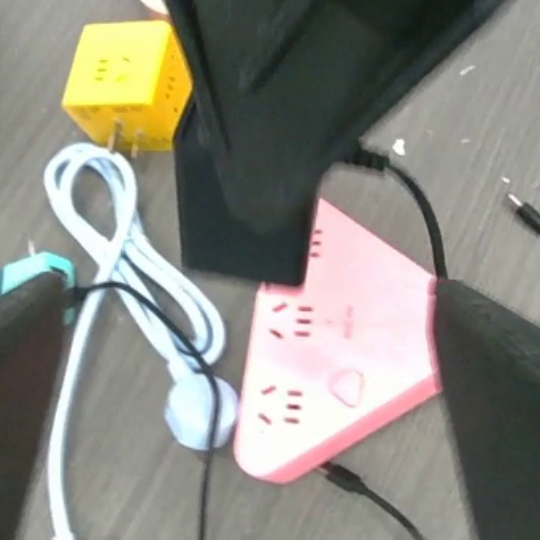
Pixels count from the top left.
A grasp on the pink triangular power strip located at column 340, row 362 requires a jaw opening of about 8.6 cm.
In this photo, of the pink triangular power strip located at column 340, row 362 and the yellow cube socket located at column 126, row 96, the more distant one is the yellow cube socket.
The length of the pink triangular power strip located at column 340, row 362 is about 12.5 cm.
